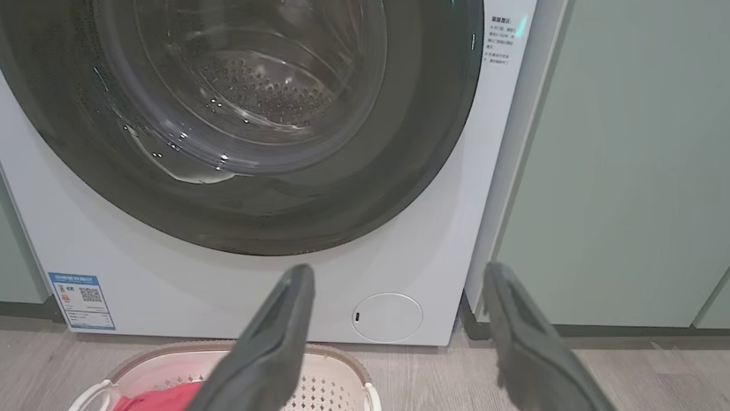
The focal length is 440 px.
(1) Report the depth value at the spot at [673, 186]. A rough figure will do.
Solution: 57 centimeters
(2) How far back from the lens is the spot at [682, 186]? A rough figure will do.
Solution: 57 centimeters
(3) Give the 3D distance separating the spot at [215, 156] and the spot at [552, 405]. A rough figure will do.
Solution: 55 centimeters
(4) Estimate the true distance between the spot at [640, 78] and the spot at [682, 186]. A rough figure will do.
Solution: 19 centimeters
